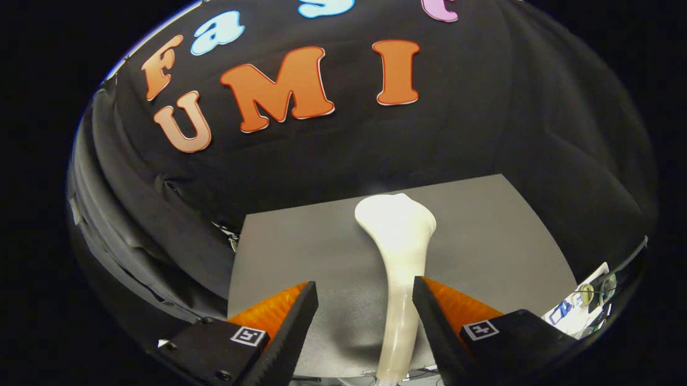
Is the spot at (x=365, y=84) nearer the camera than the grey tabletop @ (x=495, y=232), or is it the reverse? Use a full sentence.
In the depth comparison of the spot at (x=365, y=84) and the grey tabletop @ (x=495, y=232), the closer one is the grey tabletop @ (x=495, y=232).
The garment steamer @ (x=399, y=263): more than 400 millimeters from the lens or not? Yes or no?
No.
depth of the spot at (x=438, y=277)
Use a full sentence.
Seen from the camera, the spot at (x=438, y=277) lies at a depth of 223 millimeters.
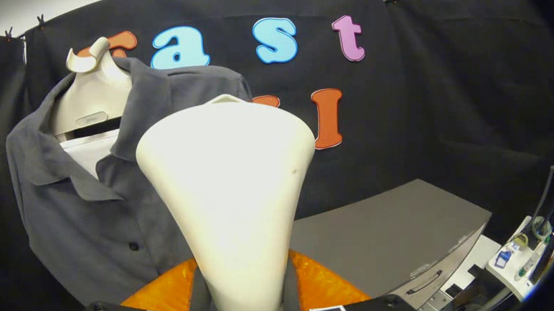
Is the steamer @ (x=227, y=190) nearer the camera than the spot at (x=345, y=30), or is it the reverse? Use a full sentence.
In the depth comparison of the steamer @ (x=227, y=190) and the spot at (x=345, y=30), the closer one is the steamer @ (x=227, y=190).
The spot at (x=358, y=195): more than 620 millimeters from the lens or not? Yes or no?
Yes.
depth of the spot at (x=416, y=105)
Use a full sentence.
Seen from the camera, the spot at (x=416, y=105) lies at a depth of 1227 millimeters.
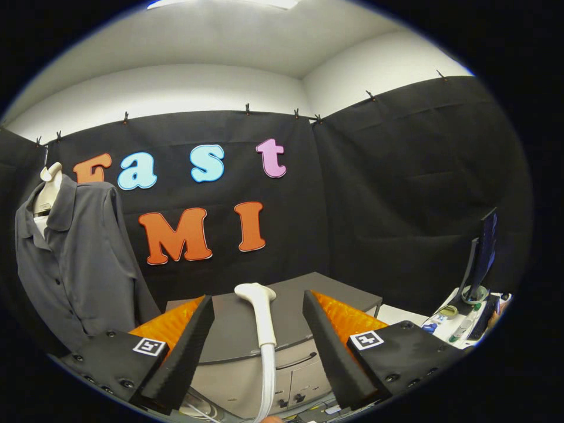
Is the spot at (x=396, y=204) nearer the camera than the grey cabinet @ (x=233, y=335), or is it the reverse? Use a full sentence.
In the depth comparison of the spot at (x=396, y=204) and the grey cabinet @ (x=233, y=335), the closer one is the grey cabinet @ (x=233, y=335).
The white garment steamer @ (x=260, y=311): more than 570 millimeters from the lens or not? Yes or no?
No.
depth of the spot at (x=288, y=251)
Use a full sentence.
Seen from the camera, the spot at (x=288, y=251) lies at a depth of 1274 millimeters.
